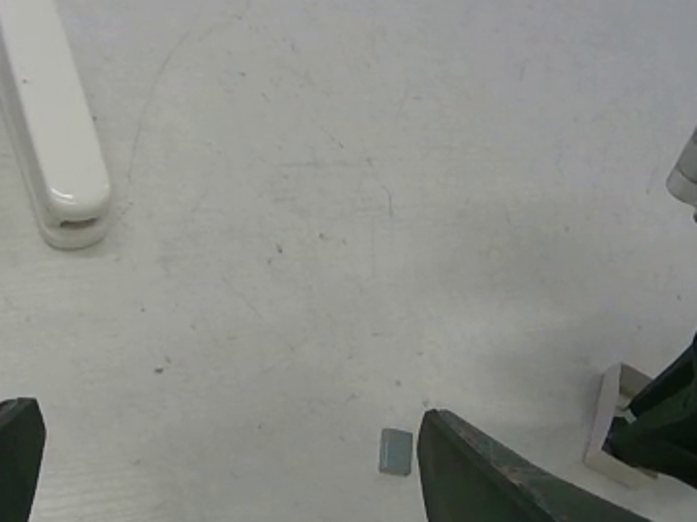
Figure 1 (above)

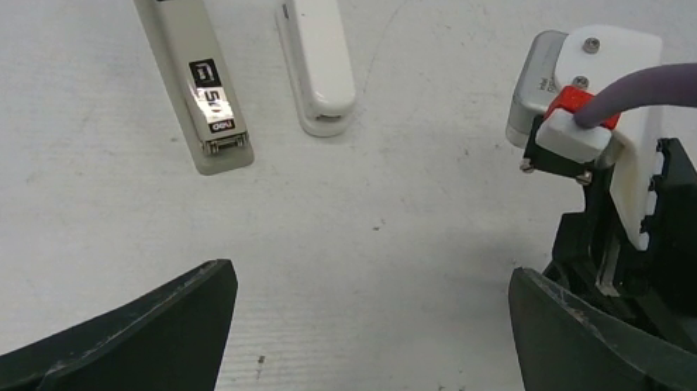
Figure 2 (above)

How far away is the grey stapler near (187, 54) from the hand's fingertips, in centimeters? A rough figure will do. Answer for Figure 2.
20 cm
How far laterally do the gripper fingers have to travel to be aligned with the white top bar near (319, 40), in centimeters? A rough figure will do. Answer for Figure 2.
left by 4 cm
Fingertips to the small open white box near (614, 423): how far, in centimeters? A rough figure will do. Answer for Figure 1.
27 cm
